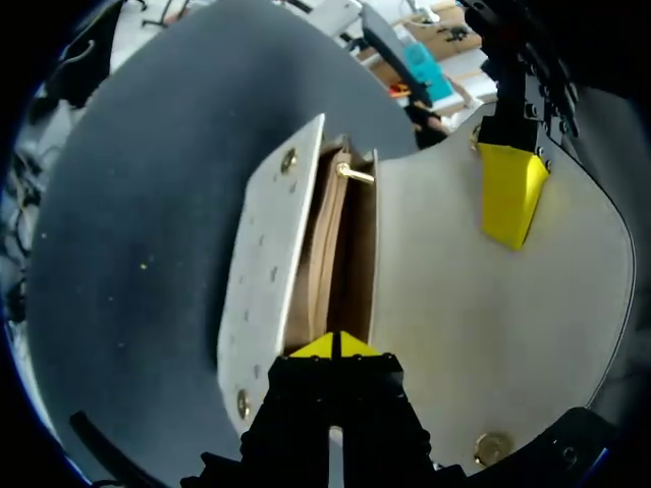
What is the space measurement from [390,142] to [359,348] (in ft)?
1.67

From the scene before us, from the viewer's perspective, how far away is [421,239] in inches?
4.20

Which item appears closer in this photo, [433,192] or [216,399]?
[433,192]

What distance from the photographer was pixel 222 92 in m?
0.20

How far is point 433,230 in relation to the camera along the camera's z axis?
0.330ft

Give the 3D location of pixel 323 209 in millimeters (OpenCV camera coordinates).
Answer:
(-1, -18, 109)

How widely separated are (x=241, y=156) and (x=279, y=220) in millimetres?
147

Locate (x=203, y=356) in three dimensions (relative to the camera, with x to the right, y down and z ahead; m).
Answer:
(-0.118, 0.104, 0.162)

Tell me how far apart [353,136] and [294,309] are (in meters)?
0.36

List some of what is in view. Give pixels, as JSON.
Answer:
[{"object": "round metal snap", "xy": [493, 445]}, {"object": "small gold clasp", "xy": [348, 172]}]

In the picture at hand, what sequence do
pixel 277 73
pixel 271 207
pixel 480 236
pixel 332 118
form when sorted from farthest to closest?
pixel 332 118, pixel 277 73, pixel 271 207, pixel 480 236

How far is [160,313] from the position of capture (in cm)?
14.3

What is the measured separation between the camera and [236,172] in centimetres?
21.2

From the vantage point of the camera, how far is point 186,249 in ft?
0.56

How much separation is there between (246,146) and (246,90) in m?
0.09

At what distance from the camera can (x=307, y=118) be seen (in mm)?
292

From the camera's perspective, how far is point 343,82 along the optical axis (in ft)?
1.25

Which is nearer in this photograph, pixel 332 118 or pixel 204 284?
pixel 204 284
